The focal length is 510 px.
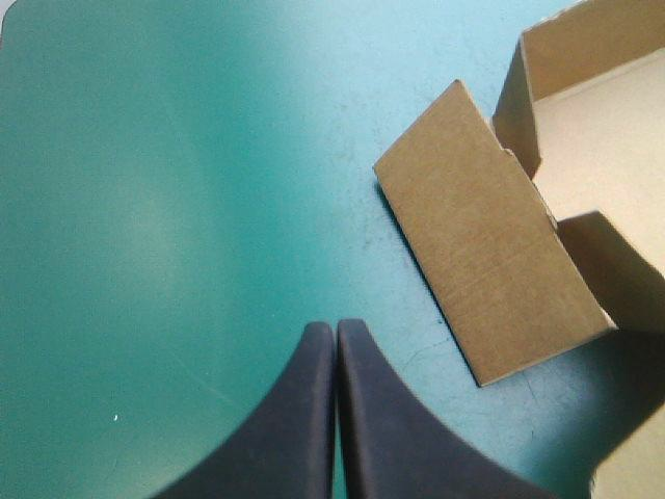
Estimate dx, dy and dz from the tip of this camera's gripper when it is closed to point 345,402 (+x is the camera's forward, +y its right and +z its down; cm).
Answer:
(-2.9, 0.1, 0.0)

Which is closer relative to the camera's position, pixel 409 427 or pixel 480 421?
pixel 409 427

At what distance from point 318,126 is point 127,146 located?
0.158 metres

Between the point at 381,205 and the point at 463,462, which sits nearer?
the point at 463,462

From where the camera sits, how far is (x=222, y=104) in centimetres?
42.9

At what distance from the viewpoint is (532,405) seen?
31.1 cm

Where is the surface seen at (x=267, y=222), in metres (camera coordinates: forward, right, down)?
(0.376, -0.045, -0.001)

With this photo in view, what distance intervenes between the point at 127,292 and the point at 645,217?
1.156 feet

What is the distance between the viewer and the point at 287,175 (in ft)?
1.287

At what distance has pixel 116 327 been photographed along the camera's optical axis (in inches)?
13.71

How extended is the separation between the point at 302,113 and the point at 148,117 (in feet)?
0.432

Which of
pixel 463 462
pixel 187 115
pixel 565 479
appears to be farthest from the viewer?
pixel 187 115

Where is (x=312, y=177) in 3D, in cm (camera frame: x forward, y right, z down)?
(38.9, -1.2, -3.5)

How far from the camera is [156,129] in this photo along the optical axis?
16.79 inches

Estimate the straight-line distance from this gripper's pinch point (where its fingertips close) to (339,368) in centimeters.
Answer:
2.3

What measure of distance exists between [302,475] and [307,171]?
1.106 ft

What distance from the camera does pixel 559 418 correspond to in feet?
1.002

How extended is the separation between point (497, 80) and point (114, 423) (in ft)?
1.198

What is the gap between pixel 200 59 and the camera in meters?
0.452

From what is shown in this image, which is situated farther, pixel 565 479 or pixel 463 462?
pixel 565 479

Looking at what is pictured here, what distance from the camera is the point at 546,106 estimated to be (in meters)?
0.385

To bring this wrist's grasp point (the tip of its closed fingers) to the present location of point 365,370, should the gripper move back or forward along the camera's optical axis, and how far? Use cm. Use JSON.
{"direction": "back", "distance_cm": 2.8}

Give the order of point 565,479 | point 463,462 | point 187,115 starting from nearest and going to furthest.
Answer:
1. point 463,462
2. point 565,479
3. point 187,115

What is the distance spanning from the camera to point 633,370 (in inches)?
12.17

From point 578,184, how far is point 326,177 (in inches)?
6.93

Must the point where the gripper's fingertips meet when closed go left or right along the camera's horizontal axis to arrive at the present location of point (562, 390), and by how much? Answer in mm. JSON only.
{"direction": "right", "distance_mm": 139}

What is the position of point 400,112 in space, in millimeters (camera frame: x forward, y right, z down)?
(405, 57, -88)
